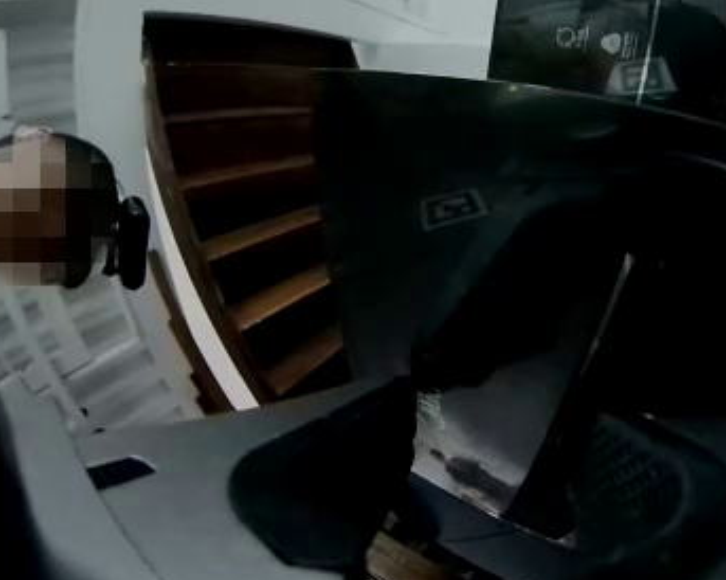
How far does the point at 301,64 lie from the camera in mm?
1813

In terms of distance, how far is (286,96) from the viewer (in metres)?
1.715

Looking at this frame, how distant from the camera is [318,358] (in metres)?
1.517

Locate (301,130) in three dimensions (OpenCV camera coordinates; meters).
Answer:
(-0.381, -0.853, 1.709)

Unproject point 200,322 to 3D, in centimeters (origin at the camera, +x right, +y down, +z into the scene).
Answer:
(-77.3, 16.8, 159.5)

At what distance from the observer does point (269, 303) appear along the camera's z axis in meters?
1.457

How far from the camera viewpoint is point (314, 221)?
161.5 cm

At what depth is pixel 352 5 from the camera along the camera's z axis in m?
1.654

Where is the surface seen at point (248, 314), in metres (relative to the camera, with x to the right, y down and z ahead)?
(-0.468, 0.105, 1.399)

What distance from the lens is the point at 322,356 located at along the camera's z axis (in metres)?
1.525

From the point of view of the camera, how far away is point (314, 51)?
182.1 cm

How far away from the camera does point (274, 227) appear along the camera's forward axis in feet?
5.041
